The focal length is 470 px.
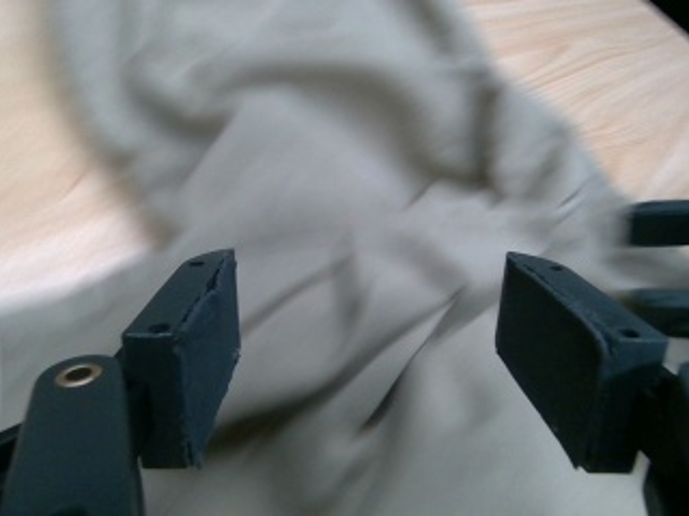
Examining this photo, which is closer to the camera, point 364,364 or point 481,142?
point 364,364

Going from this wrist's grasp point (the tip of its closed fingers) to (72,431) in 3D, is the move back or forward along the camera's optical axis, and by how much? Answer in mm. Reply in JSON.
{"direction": "back", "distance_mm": 59}

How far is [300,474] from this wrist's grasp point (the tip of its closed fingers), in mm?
78

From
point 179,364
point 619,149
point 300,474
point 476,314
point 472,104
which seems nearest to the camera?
point 179,364

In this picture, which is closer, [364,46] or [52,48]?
[52,48]

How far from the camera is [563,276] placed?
91mm

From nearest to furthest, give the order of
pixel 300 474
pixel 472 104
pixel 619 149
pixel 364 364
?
pixel 300 474 < pixel 364 364 < pixel 472 104 < pixel 619 149

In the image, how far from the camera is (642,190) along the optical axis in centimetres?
29.2

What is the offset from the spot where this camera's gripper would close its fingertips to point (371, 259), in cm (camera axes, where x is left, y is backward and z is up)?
(-0.7, -9.0, 0.7)

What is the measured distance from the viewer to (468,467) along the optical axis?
0.171m

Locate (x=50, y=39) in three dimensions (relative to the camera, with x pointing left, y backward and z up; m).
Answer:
(0.139, -0.213, 0.103)

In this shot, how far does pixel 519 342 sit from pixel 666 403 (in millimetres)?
29

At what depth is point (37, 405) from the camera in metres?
0.059

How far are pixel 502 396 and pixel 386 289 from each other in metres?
0.063

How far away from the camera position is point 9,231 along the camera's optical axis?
0.533 ft

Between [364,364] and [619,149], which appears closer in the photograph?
[364,364]

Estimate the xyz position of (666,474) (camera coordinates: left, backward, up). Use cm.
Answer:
(-4.4, -6.6, -3.0)

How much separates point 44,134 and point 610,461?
0.711 feet

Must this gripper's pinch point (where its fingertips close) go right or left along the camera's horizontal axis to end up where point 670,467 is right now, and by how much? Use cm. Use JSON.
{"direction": "right", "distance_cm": 4.0}

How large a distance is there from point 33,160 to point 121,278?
64 mm

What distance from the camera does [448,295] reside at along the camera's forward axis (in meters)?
0.206

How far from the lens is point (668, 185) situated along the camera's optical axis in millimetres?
302

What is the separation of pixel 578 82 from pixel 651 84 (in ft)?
0.253

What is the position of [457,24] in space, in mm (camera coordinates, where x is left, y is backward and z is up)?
(-76, -317, 157)

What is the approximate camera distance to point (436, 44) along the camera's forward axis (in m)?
0.299

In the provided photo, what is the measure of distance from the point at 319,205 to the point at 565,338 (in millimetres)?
144

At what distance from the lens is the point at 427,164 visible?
245mm
